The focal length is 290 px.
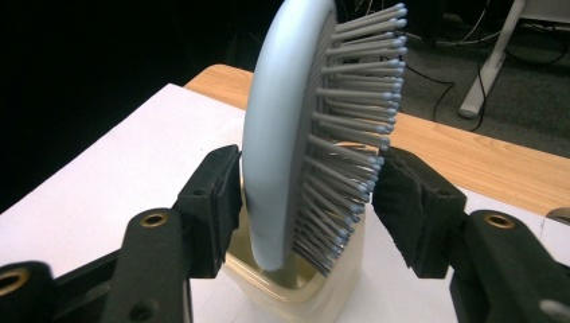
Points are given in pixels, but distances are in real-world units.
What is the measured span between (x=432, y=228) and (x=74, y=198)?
41.5 centimetres

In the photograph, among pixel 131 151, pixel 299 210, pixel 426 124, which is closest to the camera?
pixel 299 210

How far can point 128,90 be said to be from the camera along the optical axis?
3.538ft

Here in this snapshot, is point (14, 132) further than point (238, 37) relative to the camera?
No

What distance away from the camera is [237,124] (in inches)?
15.62

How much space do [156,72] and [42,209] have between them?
92.6 centimetres

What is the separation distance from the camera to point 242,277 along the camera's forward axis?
15.2 cm

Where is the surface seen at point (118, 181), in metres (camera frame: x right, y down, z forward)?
(-0.209, 0.025, 0.367)

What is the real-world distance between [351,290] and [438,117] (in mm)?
1213

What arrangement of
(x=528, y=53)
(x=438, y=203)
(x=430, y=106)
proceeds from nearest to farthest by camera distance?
1. (x=438, y=203)
2. (x=430, y=106)
3. (x=528, y=53)

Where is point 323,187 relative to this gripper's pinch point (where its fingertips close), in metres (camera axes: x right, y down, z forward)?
(0.003, 0.002, -0.022)

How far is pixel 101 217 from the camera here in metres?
0.334

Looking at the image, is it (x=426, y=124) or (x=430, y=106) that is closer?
(x=426, y=124)

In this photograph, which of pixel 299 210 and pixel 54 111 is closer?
pixel 299 210

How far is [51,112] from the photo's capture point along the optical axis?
0.882 m

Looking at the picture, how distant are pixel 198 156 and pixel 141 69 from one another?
91.2cm

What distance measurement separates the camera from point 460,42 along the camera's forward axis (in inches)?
59.81

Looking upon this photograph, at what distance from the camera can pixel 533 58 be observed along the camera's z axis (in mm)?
1382

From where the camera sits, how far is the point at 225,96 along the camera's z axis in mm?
471

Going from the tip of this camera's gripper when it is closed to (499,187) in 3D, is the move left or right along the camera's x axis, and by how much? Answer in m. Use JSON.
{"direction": "right", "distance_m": 0.207}

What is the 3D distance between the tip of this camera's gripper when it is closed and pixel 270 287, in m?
0.066

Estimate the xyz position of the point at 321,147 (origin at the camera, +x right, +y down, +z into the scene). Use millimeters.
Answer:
(11, -4, 89)

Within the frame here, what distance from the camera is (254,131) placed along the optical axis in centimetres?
8.2

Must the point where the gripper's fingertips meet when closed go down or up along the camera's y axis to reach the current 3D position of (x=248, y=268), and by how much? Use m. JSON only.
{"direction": "down", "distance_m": 0.050}

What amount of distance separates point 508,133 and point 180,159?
1.262 meters

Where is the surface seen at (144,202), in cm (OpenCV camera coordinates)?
(-16.2, 4.8, 33.7)

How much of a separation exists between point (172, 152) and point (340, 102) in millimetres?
335
